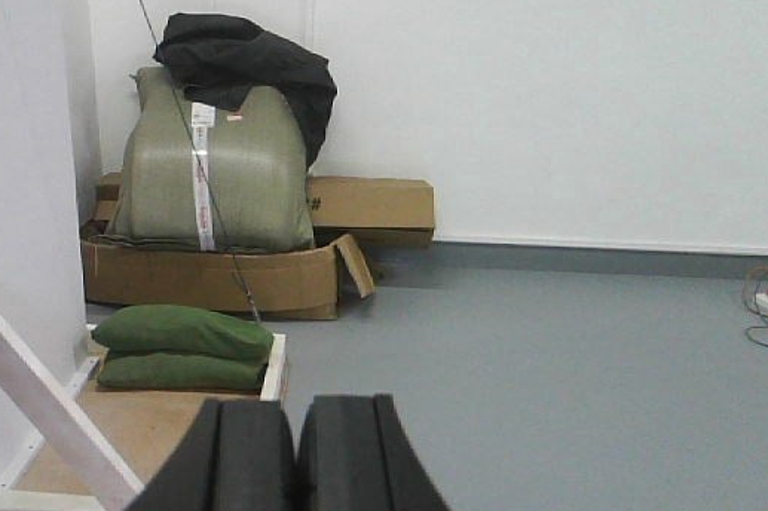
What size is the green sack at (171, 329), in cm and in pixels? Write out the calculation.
Physical size ≈ 45.3 cm
Opposite edges: (99, 324), (272, 337)
Size in pixels = √((272 − 99)² + (337 − 324)²) = 173 px
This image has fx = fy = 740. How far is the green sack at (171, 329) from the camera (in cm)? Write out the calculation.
Distance from the camera = focal length × physical size / size in pixels = 740 × 45.3 / 173 = 193.8 cm
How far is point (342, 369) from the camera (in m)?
2.097
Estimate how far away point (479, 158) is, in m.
2.734
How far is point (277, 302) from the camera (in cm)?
235.0
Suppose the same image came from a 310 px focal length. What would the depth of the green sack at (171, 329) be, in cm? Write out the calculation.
Distance from the camera = focal length × physical size / size in pixels = 310 × 45.3 / 173 = 81.2 cm
